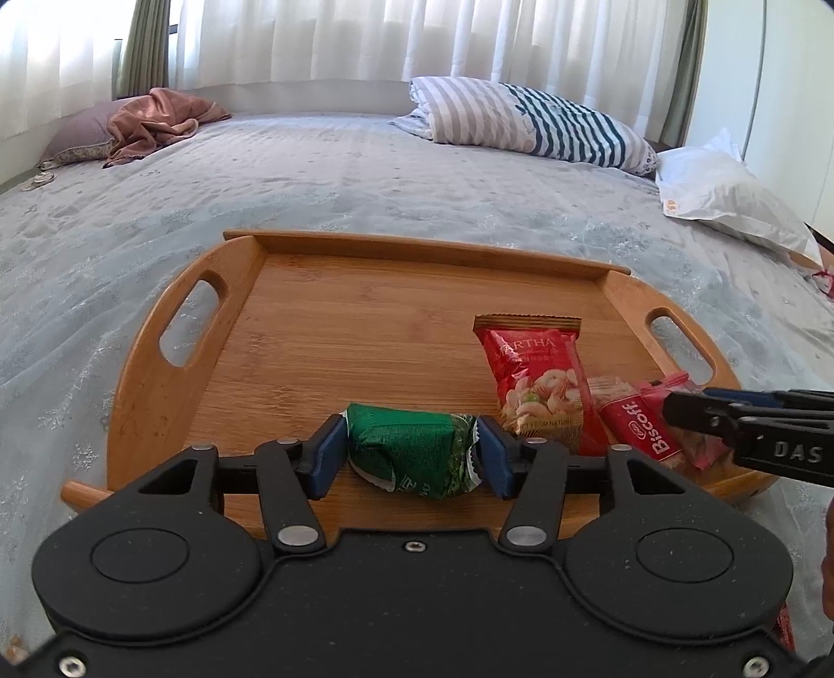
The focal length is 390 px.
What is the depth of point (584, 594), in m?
0.043
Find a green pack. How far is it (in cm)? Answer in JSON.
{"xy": [421, 452], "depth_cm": 13.8}
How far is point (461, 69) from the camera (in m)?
1.258
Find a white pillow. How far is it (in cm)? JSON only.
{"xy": [704, 184], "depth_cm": 74.3}
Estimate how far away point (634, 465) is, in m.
0.084
